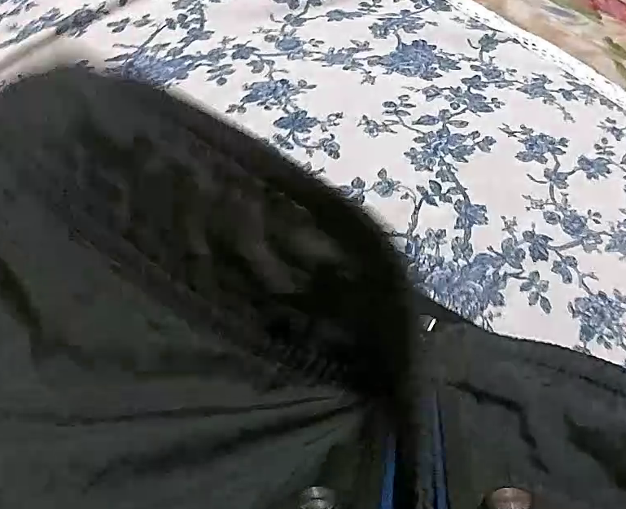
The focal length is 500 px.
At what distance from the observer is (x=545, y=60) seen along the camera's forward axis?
41.4 centimetres

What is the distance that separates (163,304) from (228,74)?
0.665 ft

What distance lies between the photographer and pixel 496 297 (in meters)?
0.240

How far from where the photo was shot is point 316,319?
0.154 m

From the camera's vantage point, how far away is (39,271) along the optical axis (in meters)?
0.173

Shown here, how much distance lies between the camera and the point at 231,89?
0.309 m

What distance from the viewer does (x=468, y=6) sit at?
18.01 inches

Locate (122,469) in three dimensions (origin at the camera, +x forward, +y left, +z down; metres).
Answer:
(0.131, 0.059, 0.061)

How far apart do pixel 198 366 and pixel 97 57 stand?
0.261 meters

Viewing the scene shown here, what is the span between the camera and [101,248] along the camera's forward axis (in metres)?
0.180

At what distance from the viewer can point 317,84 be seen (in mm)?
324

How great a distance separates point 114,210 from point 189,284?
1.96 inches

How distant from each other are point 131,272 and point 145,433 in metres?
0.060

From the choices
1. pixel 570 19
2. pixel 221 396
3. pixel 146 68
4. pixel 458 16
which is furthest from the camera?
pixel 570 19

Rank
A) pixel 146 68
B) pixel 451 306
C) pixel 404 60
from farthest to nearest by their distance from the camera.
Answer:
pixel 404 60 → pixel 146 68 → pixel 451 306

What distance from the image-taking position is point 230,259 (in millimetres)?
168

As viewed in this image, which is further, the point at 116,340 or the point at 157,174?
the point at 157,174

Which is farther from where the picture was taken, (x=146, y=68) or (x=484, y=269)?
(x=146, y=68)

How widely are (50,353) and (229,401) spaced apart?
0.067 m

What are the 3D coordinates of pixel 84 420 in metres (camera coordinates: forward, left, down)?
(0.140, 0.074, 0.049)

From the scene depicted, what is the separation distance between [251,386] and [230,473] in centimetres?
2.8

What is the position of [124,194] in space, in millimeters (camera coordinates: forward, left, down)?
(192, 77, -24)

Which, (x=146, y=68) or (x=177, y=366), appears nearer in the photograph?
(x=177, y=366)
